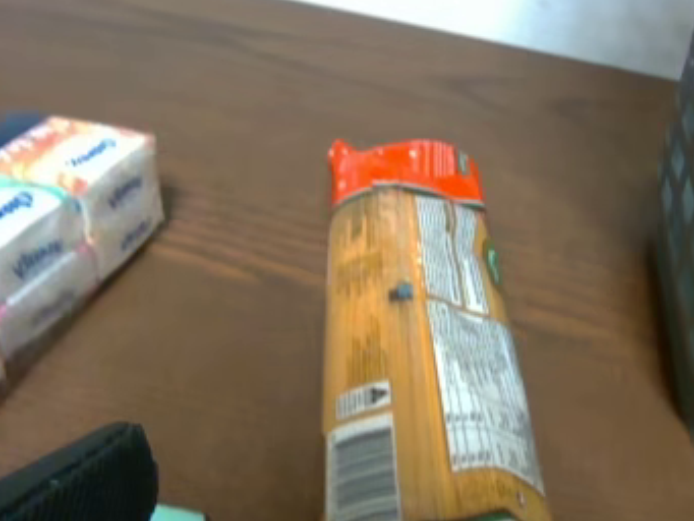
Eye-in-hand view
Input: In the actual world, the surface at (220,5) is how far from the surface at (497,106) in millimeters?
Output: 261
Input: What depth does the camera see the surface at (220,5) at in millimeters?
Output: 585
Input: Along the viewing direction, how far away is the surface at (522,344) in millimeters?
Output: 315
